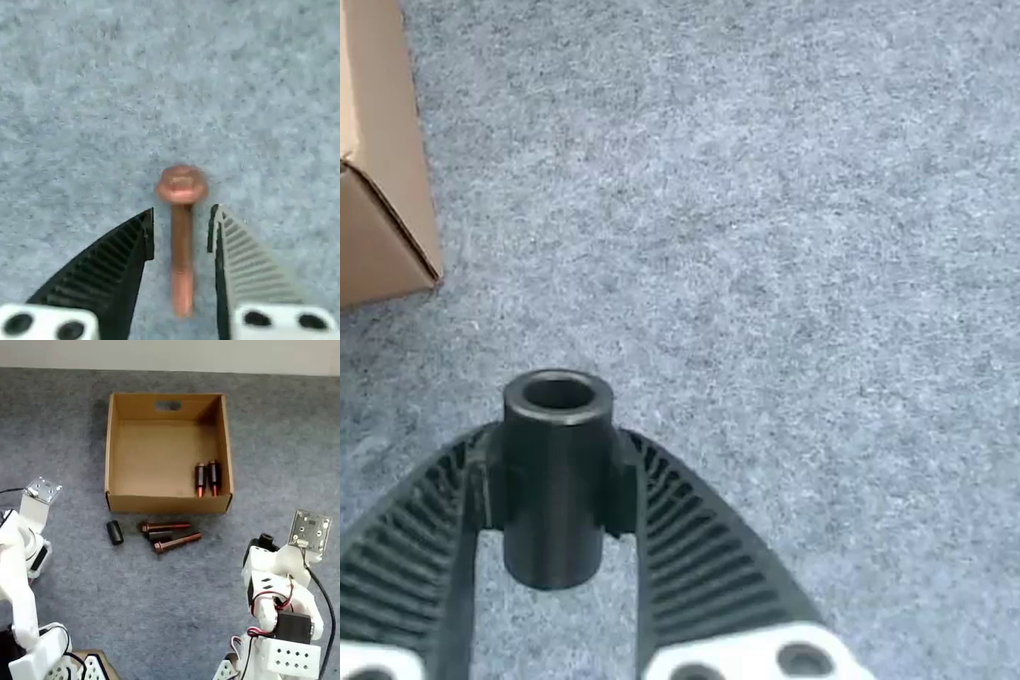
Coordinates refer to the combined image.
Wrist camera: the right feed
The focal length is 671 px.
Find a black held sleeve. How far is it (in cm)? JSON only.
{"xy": [554, 486], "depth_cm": 11.3}
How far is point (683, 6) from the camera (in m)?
0.238
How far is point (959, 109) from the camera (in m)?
0.213
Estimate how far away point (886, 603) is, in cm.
16.3
